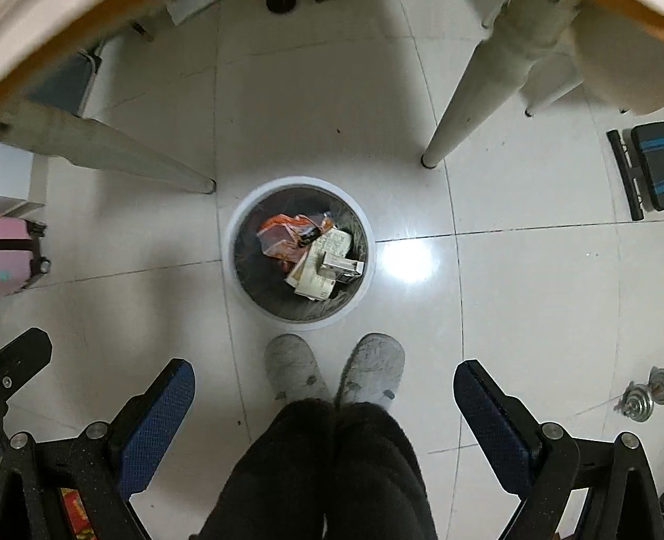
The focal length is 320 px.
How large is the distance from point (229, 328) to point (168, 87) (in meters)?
0.723

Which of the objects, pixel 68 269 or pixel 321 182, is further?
pixel 68 269

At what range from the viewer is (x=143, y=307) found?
76.6cm

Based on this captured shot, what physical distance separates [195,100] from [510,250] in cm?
91.6

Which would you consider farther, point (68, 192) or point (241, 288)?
point (68, 192)

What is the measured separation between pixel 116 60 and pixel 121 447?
127.0cm

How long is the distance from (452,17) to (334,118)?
51.6cm

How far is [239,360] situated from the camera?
2.465 feet

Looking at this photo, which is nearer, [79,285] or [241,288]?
[241,288]

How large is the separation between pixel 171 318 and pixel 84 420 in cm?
64.3

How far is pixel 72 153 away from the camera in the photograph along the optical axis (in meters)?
0.293

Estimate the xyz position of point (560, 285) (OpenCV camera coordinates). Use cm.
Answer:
(60.9, 4.1, 69.1)

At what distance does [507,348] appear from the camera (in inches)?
27.68

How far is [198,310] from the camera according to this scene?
2.471ft

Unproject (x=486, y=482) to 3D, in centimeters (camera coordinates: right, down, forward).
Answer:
(47.3, 64.1, 72.4)

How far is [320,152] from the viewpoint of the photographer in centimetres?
71.5

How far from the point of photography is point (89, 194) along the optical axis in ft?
2.531

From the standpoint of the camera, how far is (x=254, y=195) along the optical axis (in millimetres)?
499

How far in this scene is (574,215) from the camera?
2.235ft

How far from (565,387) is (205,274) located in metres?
1.051

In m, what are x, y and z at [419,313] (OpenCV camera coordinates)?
(0.202, 0.099, 0.713)
